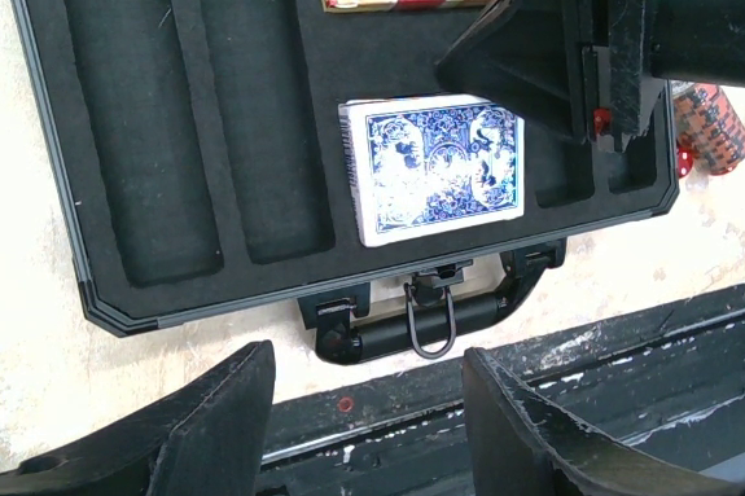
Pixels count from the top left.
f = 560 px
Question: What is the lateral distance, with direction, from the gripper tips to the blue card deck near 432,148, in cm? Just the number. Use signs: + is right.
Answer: 2.5

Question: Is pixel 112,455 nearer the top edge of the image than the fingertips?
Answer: No.

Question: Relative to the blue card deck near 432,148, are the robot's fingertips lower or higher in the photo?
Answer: Lower.

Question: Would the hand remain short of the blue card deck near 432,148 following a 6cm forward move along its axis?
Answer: Yes.

